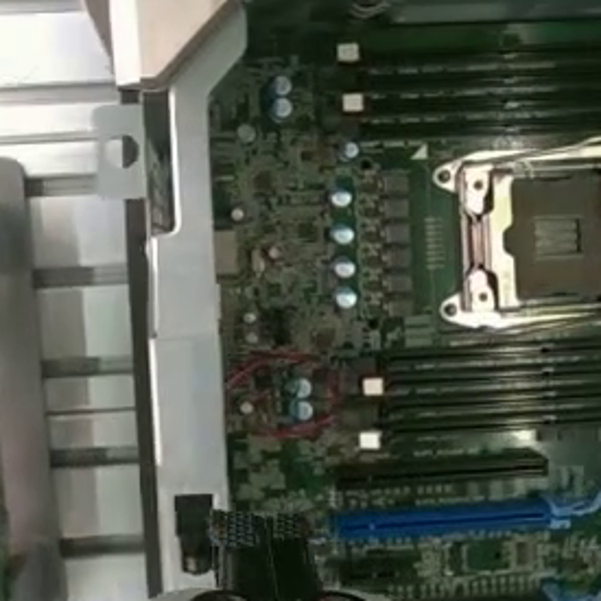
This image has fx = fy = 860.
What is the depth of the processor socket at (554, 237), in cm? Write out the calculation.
Real size ≈ 7.3 cm
Edges: (550, 149), (559, 322)
Size in the image = √((559 − 550)² + (322 − 149)²) = 173 px
Depth = focal length × real size / size in the image = 860 × 7.3 / 173 = 36.3 cm
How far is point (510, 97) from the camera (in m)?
0.359
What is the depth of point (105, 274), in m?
0.377
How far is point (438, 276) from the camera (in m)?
0.362
